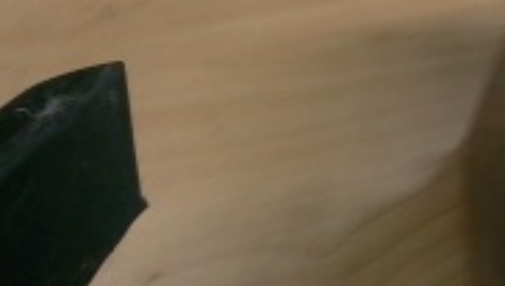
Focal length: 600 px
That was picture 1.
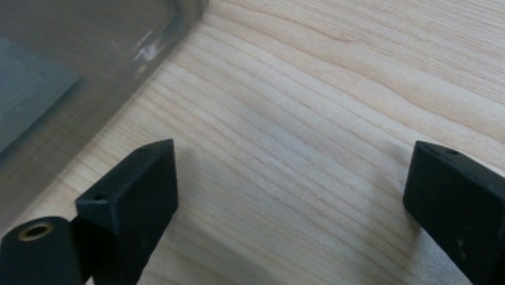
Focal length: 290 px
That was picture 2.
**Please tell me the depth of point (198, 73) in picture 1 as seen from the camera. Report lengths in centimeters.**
30.0

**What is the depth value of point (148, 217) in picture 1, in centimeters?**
25.6

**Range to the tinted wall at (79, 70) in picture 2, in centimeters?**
13.2

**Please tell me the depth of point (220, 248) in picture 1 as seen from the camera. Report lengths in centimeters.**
25.0

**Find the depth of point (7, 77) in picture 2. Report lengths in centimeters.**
13.1

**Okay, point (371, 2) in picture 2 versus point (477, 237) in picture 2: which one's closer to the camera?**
point (477, 237) in picture 2

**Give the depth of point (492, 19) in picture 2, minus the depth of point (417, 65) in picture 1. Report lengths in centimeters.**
-17.2

